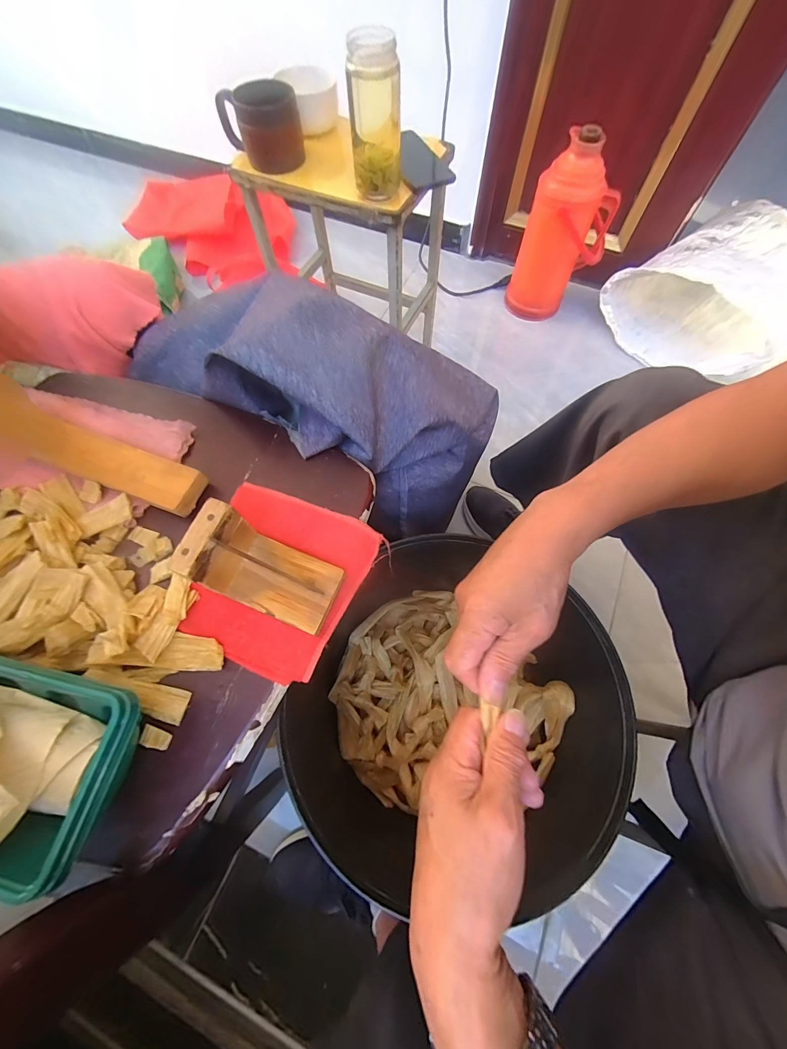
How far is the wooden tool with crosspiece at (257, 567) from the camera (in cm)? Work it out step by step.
Edge pixels: (207, 543), (334, 599)
Real size ≈ 11.3 cm
Apparent size = sqrt((334 - 207)^2 + (599 - 543)^2) = 139 px
Focal length ≈ 370 px
Depth = focal length * real size / apparent size = 370 * 11.3 / 139 = 30.1 cm
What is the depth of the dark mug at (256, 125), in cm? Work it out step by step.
Edge pixels: (264, 78), (264, 173)
Real size ≈ 15.0 cm
Apparent size = 173 - 78 = 95 px
Depth = focal length * real size / apparent size = 370 * 15.0 / 95 = 58.4 cm
